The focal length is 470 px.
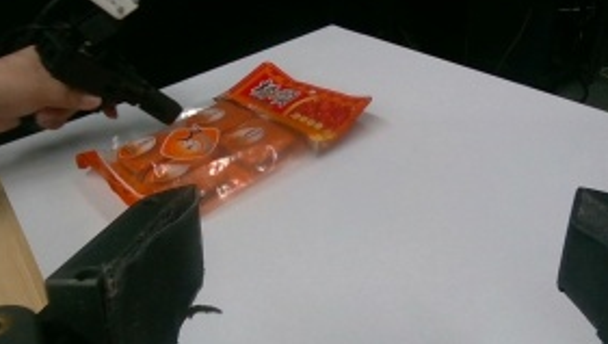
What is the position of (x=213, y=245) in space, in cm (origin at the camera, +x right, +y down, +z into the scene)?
(-7.1, 5.8, 37.3)

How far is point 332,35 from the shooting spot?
714 millimetres

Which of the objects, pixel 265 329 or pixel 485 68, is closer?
pixel 265 329

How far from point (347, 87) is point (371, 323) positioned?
13.40 inches

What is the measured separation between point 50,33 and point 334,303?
0.35 meters

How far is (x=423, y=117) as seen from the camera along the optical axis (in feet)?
1.60

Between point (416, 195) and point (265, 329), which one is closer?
point (265, 329)

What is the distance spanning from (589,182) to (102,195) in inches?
16.87

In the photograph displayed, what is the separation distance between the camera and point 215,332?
30.5 centimetres

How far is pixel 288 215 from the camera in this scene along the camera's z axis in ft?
1.28

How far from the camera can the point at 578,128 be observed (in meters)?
0.44

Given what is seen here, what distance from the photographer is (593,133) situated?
0.43 m

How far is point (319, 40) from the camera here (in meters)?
0.71

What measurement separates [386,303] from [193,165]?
0.23 metres

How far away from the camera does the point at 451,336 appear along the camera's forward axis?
0.907 feet

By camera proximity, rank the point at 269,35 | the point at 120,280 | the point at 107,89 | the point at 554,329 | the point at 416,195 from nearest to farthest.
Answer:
the point at 120,280 → the point at 554,329 → the point at 416,195 → the point at 107,89 → the point at 269,35

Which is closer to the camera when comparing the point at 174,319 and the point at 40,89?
the point at 174,319

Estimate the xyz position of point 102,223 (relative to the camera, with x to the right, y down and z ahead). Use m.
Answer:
(-0.172, 0.045, 0.413)

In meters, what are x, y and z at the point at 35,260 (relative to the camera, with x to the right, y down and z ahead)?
(-0.228, 0.076, 0.412)

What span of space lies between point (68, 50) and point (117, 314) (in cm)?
43.7

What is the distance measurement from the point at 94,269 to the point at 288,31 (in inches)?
60.17

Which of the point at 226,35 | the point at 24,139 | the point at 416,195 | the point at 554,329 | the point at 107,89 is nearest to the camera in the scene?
the point at 554,329

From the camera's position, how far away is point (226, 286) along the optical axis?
0.34 m
